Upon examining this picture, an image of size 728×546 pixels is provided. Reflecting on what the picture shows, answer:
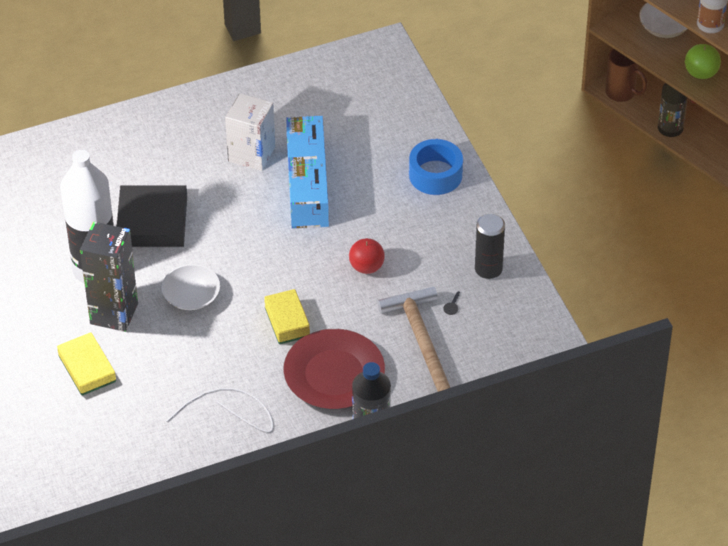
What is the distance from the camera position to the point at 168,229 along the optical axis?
4.907 metres

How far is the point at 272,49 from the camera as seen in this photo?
617.7 cm

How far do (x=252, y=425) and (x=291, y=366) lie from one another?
145 millimetres

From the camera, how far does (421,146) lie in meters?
5.024

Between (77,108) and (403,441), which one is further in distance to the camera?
(77,108)

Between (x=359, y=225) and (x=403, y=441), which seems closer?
(x=403, y=441)

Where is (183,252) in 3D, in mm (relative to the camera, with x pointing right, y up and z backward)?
(-343, 40, -4915)

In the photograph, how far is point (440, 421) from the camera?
4286 mm

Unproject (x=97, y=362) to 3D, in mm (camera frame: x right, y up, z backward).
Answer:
(-486, -163, -4706)

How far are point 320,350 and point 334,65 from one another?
2.431ft

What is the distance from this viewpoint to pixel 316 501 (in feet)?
14.174

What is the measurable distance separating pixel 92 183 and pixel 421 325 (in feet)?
2.157

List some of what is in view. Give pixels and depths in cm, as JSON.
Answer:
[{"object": "bowl", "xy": [190, 286], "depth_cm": 485.4}]

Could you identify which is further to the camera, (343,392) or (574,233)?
(574,233)

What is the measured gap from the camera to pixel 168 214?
4.932 metres

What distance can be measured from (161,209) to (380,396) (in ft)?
2.179

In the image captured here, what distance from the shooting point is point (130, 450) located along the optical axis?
4615 mm

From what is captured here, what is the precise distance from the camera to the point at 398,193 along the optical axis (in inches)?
197.22
